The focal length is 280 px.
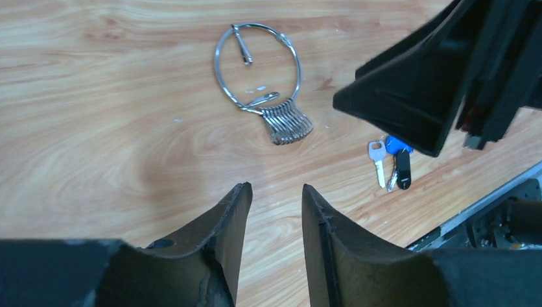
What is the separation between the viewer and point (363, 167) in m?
0.303

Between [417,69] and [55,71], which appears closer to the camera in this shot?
[417,69]

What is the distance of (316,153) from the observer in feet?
0.911

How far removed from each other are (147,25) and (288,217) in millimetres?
198

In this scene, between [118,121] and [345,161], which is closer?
[118,121]

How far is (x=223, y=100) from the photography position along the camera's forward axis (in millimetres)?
241

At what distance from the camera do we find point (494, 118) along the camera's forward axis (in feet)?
0.463

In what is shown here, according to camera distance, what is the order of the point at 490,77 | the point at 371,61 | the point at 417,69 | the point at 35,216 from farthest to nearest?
1. the point at 371,61
2. the point at 35,216
3. the point at 417,69
4. the point at 490,77

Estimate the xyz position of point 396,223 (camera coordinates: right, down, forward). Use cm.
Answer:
(14.5, 8.1, 31.9)

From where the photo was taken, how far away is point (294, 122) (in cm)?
26.6

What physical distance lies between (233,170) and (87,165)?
0.106m

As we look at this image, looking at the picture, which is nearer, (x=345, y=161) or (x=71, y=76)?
(x=71, y=76)

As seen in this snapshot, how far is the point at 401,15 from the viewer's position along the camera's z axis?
1.134 feet

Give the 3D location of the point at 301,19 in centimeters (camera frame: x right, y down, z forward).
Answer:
(3.1, -13.4, 28.1)

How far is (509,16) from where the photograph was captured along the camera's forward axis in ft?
0.361

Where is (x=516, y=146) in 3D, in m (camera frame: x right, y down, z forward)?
(0.402, -0.012, 0.446)

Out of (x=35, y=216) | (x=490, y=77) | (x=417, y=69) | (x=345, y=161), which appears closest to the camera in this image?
(x=490, y=77)

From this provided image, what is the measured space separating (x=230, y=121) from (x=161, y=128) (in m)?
0.056

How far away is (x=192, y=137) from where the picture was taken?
8.96 inches

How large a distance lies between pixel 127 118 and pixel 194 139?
0.051 m

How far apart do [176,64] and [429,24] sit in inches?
7.35

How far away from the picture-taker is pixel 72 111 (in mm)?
194

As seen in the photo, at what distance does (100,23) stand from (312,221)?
20.9cm
